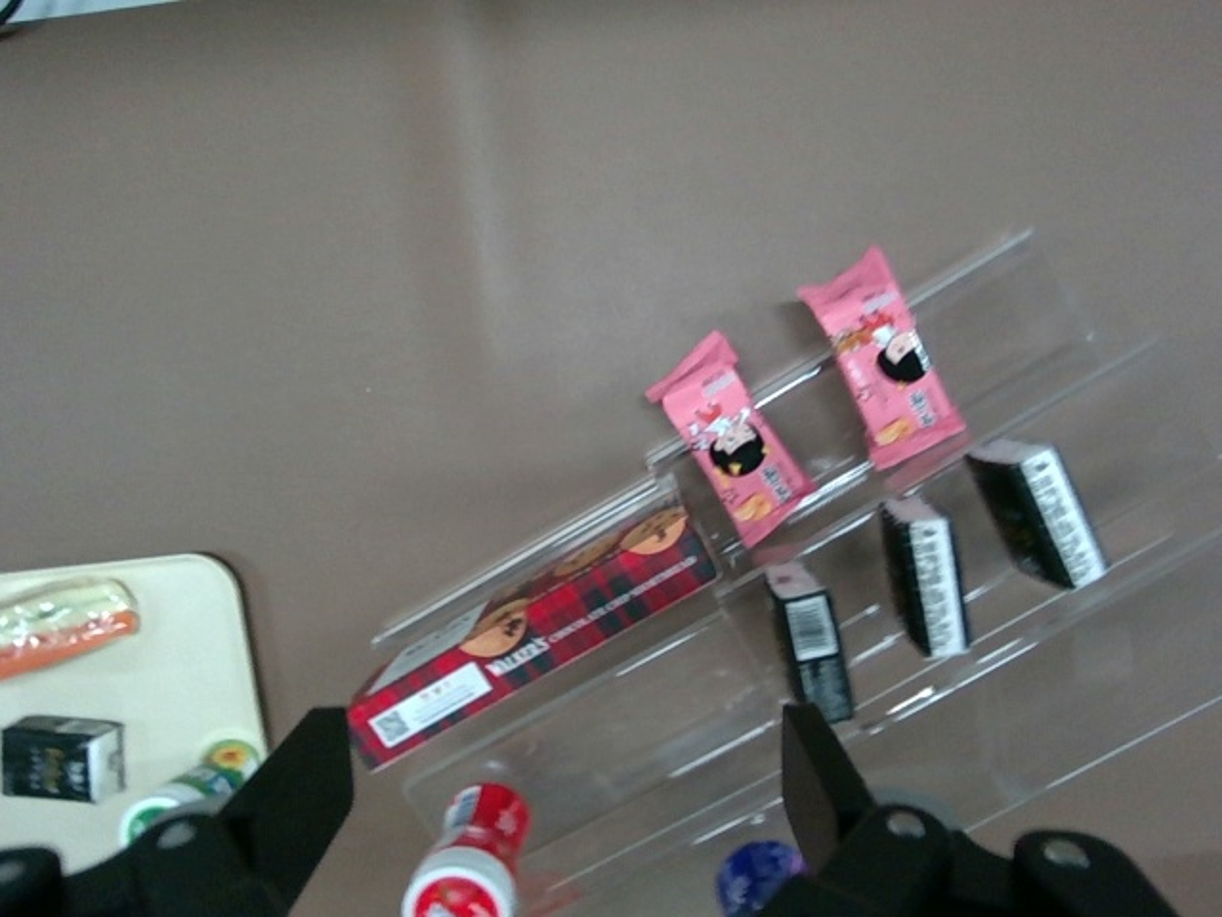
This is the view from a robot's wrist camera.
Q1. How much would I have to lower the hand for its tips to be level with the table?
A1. 14.4 inches

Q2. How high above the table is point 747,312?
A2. 0.0 inches

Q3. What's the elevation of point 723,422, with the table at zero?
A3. 2.7 inches

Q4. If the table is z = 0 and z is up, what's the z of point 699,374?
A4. 2.6 inches

